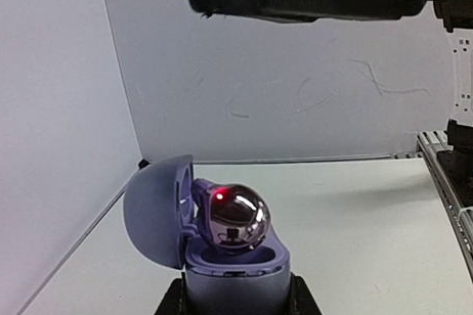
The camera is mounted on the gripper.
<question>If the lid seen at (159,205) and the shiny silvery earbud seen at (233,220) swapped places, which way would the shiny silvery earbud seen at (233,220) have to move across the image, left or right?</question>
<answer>left</answer>
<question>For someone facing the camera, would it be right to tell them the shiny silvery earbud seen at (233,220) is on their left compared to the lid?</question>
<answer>yes</answer>
